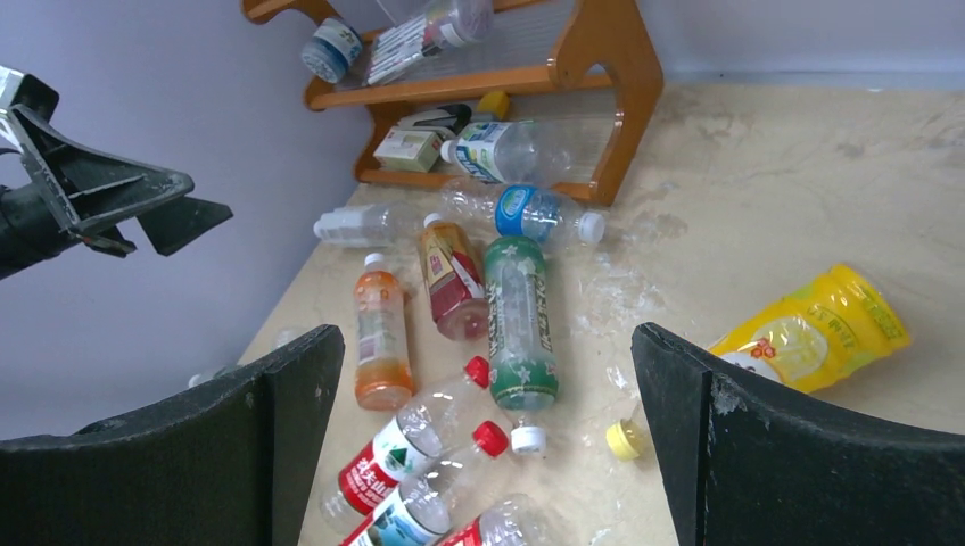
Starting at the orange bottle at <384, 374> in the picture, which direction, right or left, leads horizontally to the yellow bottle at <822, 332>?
right
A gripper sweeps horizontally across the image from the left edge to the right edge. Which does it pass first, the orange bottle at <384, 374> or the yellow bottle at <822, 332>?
the orange bottle
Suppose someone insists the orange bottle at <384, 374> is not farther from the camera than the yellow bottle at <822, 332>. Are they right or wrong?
wrong
